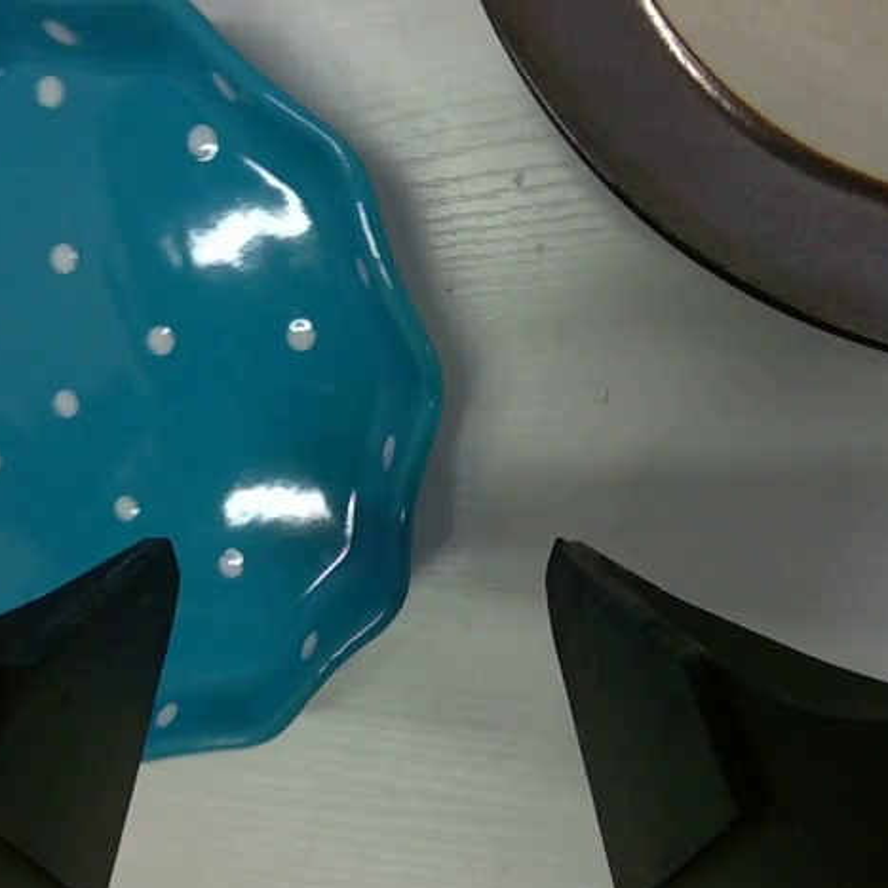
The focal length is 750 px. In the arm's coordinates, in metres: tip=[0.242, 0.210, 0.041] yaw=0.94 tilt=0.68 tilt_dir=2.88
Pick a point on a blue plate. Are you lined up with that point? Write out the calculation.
Blue plate: pixel (88, 312)
Going straight down, the gripper lands at: (395, 514)
Offset right in the image ~ -0.084 m
Offset up in the image ~ 0.047 m
Image right, in the arm's axes = (cos(yaw), sin(yaw)) = (cos(0.94), sin(0.94)) = (0.590, 0.808)
Image up, in the arm's axes = (-sin(yaw), cos(yaw)) = (-0.808, 0.590)
Move = offset right * image right + offset up * image up = -0.084 * (0.590, 0.808) + 0.047 * (-0.808, 0.590) = (-0.088, -0.040) m
Goal = tip + move = (0.242, 0.210) + (-0.088, -0.040) = (0.154, 0.170) m
Distance to move = sqrt((-0.088)**2 + (-0.040)**2) = 0.097 m
Lined up (within 0.02 m)? 0.097 >= 0.02, so no
